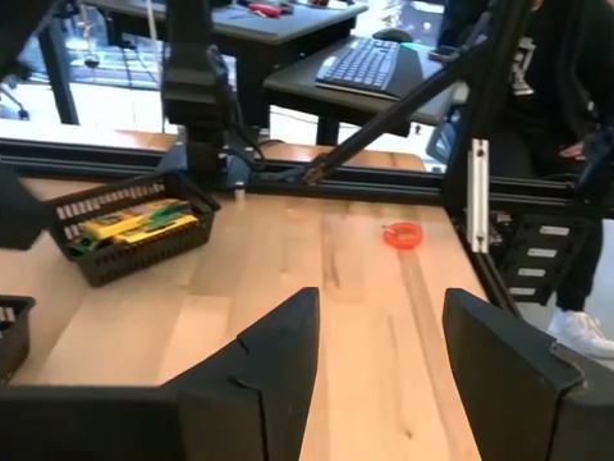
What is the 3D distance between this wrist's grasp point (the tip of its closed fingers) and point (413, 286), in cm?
37.9

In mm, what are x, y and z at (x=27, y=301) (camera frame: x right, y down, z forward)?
(-219, 56, 342)

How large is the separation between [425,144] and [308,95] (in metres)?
0.247

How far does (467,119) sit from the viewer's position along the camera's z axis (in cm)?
53.5

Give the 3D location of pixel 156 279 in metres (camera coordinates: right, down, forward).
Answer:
(-0.157, 0.052, 0.450)

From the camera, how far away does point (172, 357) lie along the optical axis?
1.219ft

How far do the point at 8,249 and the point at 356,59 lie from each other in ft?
2.861

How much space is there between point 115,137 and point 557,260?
0.747 m

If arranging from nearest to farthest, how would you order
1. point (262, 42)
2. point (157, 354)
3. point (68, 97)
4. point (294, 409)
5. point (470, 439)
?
point (294, 409) → point (470, 439) → point (157, 354) → point (262, 42) → point (68, 97)

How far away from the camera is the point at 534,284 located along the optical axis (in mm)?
678

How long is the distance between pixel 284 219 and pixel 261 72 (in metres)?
0.429

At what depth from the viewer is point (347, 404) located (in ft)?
1.126

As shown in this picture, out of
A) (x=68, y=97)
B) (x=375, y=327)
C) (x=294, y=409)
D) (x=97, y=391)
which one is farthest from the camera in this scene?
(x=68, y=97)

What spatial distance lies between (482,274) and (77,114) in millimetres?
2236

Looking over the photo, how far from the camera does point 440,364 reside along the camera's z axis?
0.382m

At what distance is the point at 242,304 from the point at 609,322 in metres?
1.796

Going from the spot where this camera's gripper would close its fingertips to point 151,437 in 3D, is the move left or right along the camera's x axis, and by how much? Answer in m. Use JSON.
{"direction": "left", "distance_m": 0.033}

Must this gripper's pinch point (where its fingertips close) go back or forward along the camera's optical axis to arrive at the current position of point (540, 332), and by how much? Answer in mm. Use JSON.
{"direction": "back", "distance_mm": 33}

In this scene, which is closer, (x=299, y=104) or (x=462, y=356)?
(x=462, y=356)

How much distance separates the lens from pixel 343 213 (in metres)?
0.585

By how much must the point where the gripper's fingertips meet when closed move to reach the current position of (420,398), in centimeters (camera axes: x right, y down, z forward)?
(7.9, 12.6, 24.3)

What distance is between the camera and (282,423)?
68 mm

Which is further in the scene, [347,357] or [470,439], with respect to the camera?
[347,357]

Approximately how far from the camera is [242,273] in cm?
46.6

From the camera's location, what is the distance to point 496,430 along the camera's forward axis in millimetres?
74

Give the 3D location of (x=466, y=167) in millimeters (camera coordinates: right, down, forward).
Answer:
(223, -89, 563)

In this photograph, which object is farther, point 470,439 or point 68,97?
point 68,97
